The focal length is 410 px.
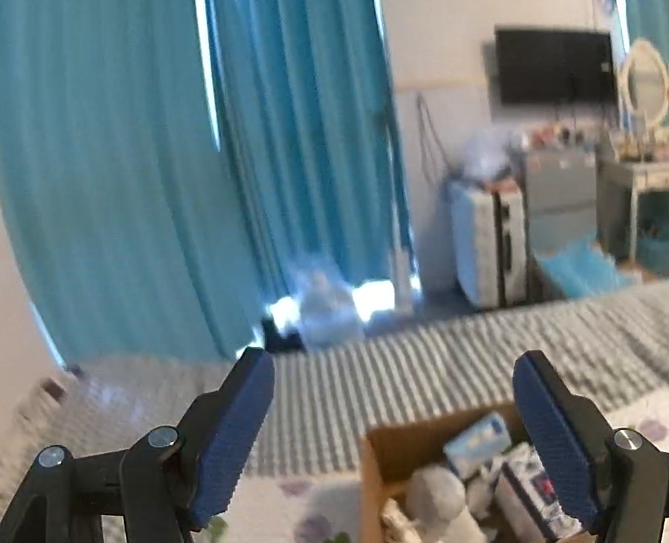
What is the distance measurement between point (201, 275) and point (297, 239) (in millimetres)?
795

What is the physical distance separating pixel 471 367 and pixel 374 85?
1826mm

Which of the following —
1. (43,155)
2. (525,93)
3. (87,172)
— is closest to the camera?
(43,155)

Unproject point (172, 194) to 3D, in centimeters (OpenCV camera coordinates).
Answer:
(-65.0, -29.3, 153.5)

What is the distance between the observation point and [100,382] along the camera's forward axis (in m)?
0.757

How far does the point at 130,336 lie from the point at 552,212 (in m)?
1.819

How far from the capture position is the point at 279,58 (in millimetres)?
2006

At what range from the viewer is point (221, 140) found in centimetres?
209.1

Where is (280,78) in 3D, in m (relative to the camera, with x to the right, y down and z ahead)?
(-0.314, -1.031, 2.050)

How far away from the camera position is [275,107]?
6.905ft

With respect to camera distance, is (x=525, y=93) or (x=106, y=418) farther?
(x=525, y=93)

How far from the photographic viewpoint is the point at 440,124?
202.1 centimetres

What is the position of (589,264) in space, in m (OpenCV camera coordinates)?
(1.052, -0.019, 1.481)

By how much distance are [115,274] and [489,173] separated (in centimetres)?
157.8

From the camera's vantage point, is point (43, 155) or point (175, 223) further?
point (175, 223)

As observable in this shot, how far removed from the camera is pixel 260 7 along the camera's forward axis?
74.77 inches

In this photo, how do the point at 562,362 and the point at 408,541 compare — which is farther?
the point at 562,362

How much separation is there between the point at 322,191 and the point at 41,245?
1621 millimetres

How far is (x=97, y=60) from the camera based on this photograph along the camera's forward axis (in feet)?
3.362

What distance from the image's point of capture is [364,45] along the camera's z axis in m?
1.954

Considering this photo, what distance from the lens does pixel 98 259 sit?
1.053 meters

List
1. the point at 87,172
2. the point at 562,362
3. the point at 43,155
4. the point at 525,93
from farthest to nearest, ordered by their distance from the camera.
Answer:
the point at 525,93 > the point at 87,172 > the point at 43,155 > the point at 562,362

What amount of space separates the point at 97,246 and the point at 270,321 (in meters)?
1.242
